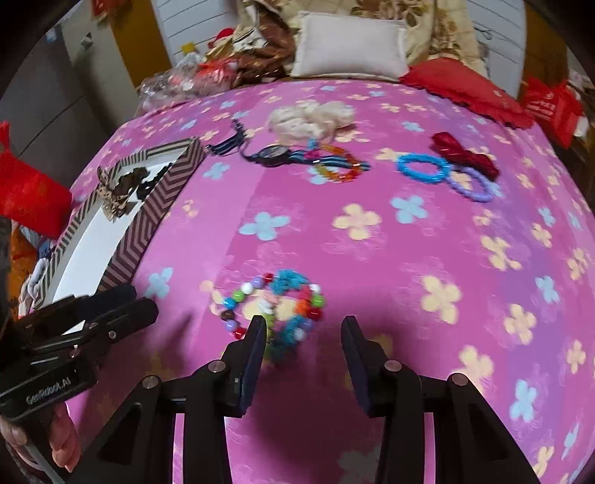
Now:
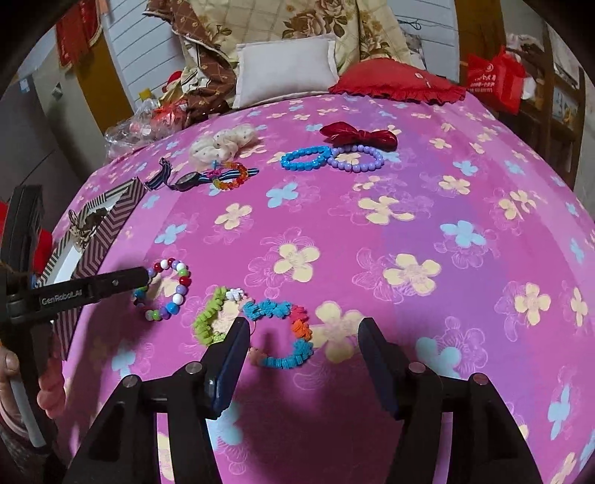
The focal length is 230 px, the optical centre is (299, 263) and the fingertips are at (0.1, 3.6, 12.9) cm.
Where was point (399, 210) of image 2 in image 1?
[510, 257]
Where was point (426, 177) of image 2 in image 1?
[522, 221]
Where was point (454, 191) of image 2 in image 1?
[542, 243]
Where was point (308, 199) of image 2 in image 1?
[438, 223]
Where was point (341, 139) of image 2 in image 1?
[453, 156]
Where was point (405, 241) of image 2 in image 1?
[516, 291]
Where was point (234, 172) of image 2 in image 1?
[340, 160]
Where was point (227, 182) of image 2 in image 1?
[334, 172]
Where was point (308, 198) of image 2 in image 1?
[438, 221]
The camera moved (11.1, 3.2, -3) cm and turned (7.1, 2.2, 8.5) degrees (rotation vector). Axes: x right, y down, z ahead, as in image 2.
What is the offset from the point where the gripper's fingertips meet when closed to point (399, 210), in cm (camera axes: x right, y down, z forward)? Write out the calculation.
Same point in image 1: (510, 257)
Lens distortion: too large to triangulate
Estimated depth ~ 19.7 cm
Right of the camera ~ 9.3 cm
Down from the camera ~ -5.0 cm
Offset = (right, down, depth) - fingertips = (9.3, -5.0, 19.7) - (0.1, 3.6, 12.9) = (9.2, -8.6, 6.8) cm
Is that point where the fingertips would close? no
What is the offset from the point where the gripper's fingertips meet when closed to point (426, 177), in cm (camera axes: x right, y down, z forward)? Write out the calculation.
Same point in image 1: (522, 221)
Lens distortion: too large to triangulate
Estimated depth ~ 22.3 cm
Right of the camera ~ 14.7 cm
Down from the camera ~ -10.0 cm
Offset = (right, down, depth) - fingertips = (14.7, -10.0, 22.3) - (0.1, 3.6, 12.9) = (14.6, -13.6, 9.4) cm
Is that point where the fingertips would close? no
